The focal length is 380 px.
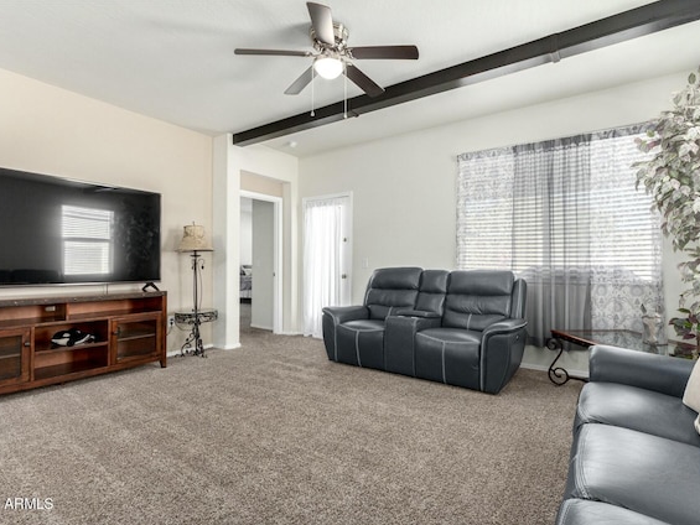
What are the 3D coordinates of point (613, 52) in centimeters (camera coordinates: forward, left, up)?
(283, -203, 162)

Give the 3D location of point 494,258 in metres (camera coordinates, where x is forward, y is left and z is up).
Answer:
(4.04, -1.58, 0.05)

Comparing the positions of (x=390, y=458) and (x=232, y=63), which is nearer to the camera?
(x=390, y=458)

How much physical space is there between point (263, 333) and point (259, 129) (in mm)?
3009

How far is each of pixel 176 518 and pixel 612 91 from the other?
4490 mm

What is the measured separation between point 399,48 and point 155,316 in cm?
334

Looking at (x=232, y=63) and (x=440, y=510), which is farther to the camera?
(x=232, y=63)

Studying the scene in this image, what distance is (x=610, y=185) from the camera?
3367 mm

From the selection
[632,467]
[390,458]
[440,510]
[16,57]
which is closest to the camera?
[632,467]

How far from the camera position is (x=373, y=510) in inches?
63.0

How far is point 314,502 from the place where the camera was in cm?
167

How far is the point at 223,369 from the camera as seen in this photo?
3.85 m

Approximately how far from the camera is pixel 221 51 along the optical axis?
2967 millimetres

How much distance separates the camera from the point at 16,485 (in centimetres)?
183

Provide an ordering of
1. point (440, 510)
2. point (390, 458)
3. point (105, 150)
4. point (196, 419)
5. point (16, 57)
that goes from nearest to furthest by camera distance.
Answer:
point (440, 510) → point (390, 458) → point (196, 419) → point (16, 57) → point (105, 150)

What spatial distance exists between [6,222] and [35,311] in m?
0.79

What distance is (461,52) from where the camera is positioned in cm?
291

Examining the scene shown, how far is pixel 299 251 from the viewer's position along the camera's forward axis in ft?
19.2

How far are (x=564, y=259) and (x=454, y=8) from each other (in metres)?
2.45

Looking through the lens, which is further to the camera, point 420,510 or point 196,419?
point 196,419

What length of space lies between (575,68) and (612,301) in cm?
206

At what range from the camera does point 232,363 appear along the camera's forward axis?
4092mm

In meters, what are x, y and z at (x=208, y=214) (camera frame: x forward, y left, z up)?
(4.98, 1.84, 0.62)
